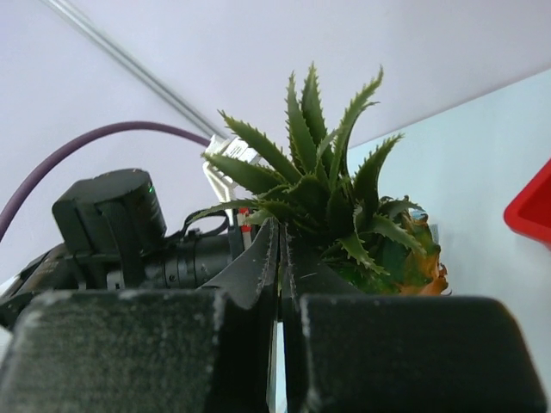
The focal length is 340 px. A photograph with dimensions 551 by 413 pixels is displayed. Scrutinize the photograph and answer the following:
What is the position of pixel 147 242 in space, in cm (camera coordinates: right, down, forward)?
(-10.0, 3.4, 24.4)

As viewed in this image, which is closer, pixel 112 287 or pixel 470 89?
pixel 112 287

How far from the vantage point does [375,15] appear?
552mm

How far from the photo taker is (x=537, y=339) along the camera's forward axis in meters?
0.334

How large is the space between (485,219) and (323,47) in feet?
1.335

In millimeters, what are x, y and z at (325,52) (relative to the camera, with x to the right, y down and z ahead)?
(77, -270, 635)

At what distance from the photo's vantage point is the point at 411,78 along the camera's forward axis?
2.011 ft

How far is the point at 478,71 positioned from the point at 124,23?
73.6 centimetres

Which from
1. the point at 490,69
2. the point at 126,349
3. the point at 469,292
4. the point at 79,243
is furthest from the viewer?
the point at 490,69

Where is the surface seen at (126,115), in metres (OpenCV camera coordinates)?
(-0.407, -0.206, 0.860)

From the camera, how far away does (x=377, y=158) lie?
0.148 meters

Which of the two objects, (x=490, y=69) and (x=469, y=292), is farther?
(x=490, y=69)

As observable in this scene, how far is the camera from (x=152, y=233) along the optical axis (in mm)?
246

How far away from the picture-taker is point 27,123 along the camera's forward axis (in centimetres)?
71.9

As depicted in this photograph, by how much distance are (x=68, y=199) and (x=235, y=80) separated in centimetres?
60.7

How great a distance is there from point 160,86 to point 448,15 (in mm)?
669

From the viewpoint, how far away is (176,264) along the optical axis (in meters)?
0.253

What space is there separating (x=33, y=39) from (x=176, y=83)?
1.058ft

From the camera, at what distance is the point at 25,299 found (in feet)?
0.809

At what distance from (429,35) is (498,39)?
10.0 centimetres

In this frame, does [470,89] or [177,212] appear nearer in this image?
[470,89]

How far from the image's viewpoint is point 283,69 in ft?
2.291

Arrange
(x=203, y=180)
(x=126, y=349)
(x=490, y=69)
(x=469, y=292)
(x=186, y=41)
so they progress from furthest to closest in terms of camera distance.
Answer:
(x=203, y=180)
(x=186, y=41)
(x=490, y=69)
(x=469, y=292)
(x=126, y=349)
